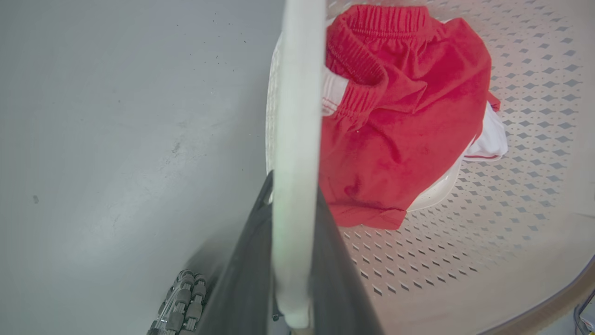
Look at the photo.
Prompt: At what distance from the camera does the grey floor near (116, 140) appear? (in millimeters) A rough figure will do.
Response: Approx. 380 millimeters.

Prompt: Which object, pixel (82, 72) or pixel (129, 234), has more distance to the camera?
Response: Pixel (129, 234).

Prompt: Camera distance of pixel (56, 164)? (in millimeters) A rough figure will do.
Response: Approx. 365 millimeters.

Prompt: How far does pixel (171, 207) lie from the point of view of this shot? (in millimeters) A rough figure will do.
Response: Approx. 419 millimeters.

Prompt: Tell me the distance from the camera to pixel (73, 158). (in millimeters) A rough figure will do.
Response: Approx. 370 millimeters.

Prompt: What's farther from the viewpoint: pixel (447, 141) or pixel (228, 91)?
Response: Pixel (228, 91).

